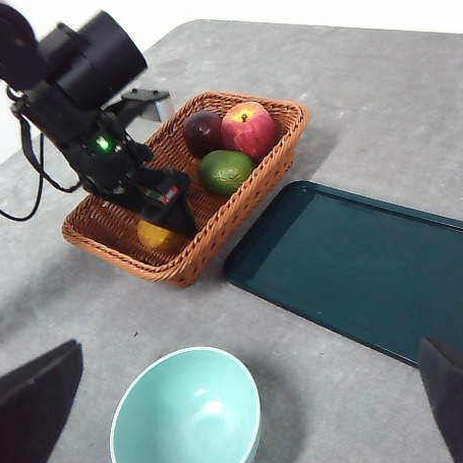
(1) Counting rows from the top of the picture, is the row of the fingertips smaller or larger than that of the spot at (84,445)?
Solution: Smaller.
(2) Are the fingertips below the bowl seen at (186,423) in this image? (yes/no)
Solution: No.
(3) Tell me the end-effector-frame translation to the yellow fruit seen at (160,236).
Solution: 10.0 centimeters left; 10.6 centimeters down; 37.4 centimeters forward.
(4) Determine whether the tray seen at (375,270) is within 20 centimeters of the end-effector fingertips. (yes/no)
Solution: No.
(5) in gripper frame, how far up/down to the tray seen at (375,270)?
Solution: 11.7 centimeters down.
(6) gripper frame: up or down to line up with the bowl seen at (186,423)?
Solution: Down.
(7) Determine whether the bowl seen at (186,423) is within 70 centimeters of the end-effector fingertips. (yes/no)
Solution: Yes.
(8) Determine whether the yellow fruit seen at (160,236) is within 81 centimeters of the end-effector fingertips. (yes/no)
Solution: Yes.
